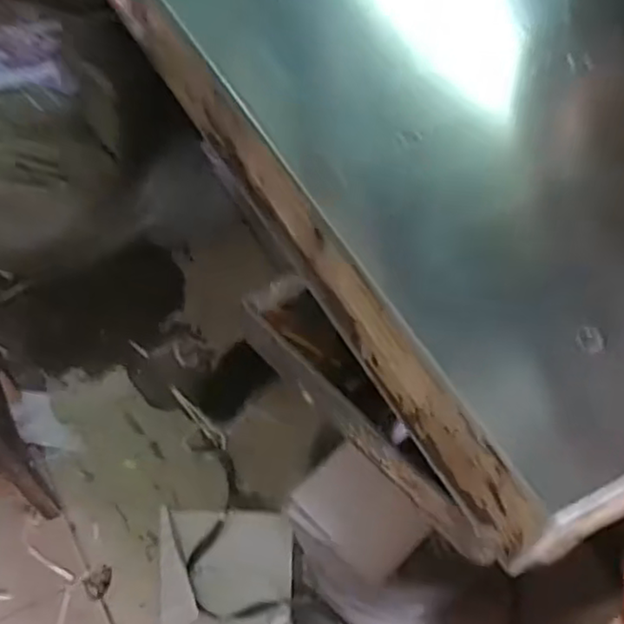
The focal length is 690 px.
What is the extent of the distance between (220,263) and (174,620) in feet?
2.24

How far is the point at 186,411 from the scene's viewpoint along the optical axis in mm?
1229

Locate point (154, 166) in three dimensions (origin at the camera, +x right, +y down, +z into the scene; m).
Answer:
(-0.306, -0.256, 1.410)

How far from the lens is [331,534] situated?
0.81 m

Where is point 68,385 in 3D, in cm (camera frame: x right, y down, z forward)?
(-46.2, 14.7, 128.8)

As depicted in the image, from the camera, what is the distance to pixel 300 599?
3.477 feet

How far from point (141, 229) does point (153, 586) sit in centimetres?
69.4

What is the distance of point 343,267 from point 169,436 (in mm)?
867

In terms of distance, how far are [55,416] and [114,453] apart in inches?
5.33

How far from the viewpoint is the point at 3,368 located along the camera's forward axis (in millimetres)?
1257

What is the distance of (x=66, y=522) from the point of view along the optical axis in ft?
3.71

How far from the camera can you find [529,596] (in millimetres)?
992

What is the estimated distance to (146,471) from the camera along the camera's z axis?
1.20 metres

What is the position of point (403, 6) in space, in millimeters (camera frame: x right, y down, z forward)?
(118, -389, 1069)

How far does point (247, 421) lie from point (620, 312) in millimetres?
655

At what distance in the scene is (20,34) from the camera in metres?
1.26

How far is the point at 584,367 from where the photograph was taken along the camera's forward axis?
855 mm
